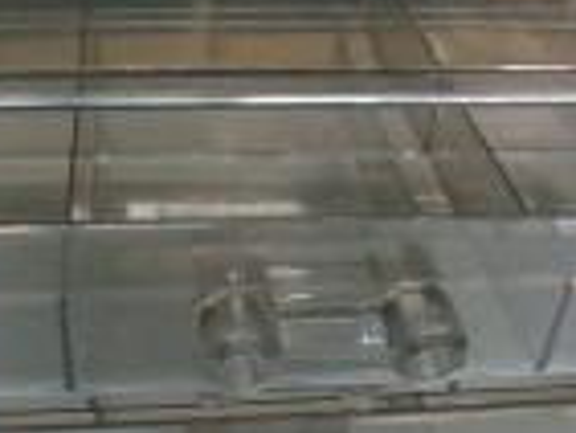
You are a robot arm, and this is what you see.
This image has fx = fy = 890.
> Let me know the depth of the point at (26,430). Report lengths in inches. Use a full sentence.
The picture puts the point at (26,430) at a depth of 6.6 inches.
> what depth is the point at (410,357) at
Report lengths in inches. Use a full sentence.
The depth of the point at (410,357) is 4.8 inches.
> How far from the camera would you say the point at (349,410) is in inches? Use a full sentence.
The depth of the point at (349,410) is 7.0 inches.
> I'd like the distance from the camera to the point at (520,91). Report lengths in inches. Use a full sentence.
The picture puts the point at (520,91) at a depth of 5.7 inches.
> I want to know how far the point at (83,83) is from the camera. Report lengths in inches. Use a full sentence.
The camera sees the point at (83,83) at a depth of 5.1 inches.
